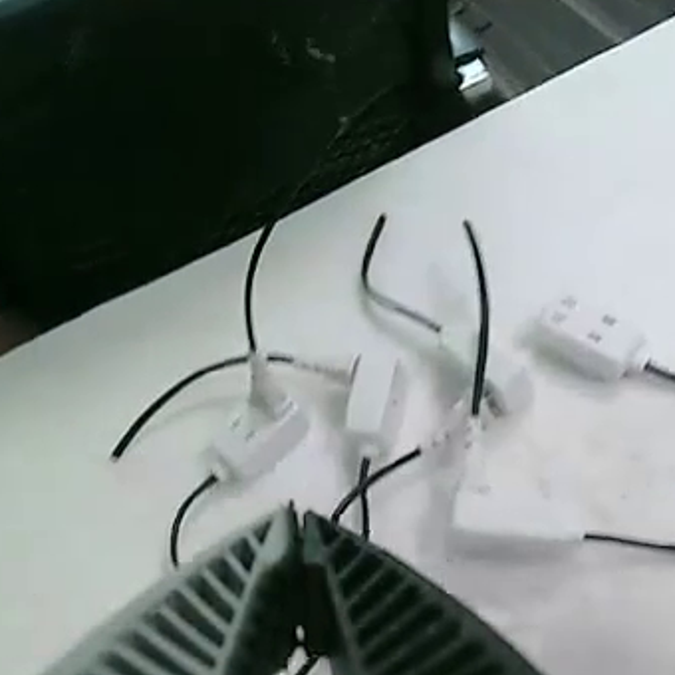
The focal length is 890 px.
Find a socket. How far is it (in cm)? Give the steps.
Position in the image: (592, 336)
Endpoints: (537, 319), (644, 365)
Apparent size = √((644 − 537)² + (365 − 319)²) = 116 px
Real size ≈ 5.6 cm
Depth = focal length × real size / apparent size = 890 × 5.6 / 116 = 43.0 cm
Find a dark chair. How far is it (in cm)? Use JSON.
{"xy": [155, 72], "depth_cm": 61.9}
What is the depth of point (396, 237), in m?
0.54
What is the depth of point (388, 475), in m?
0.44
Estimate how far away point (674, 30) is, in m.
0.58
